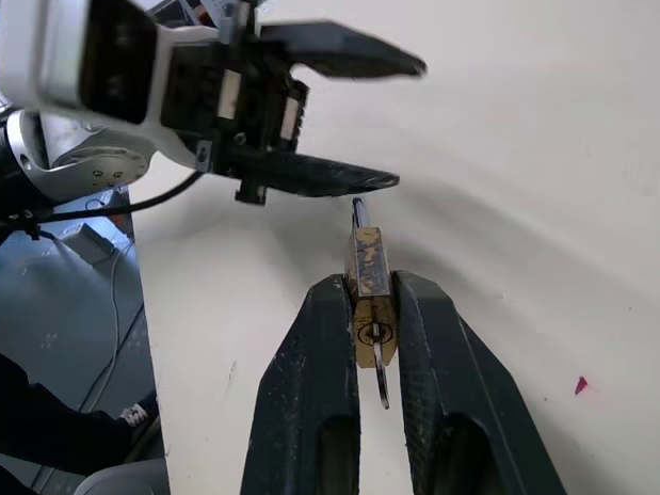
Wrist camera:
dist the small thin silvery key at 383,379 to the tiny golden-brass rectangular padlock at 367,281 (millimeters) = 25
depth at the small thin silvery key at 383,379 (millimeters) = 99
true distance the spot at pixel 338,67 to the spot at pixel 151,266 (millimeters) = 195
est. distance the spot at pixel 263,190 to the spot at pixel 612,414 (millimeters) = 156
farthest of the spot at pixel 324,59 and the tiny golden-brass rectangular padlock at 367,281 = spot at pixel 324,59
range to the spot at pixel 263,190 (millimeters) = 186
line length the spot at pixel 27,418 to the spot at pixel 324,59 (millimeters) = 999
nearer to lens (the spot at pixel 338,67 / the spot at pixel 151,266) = spot at pixel 338,67
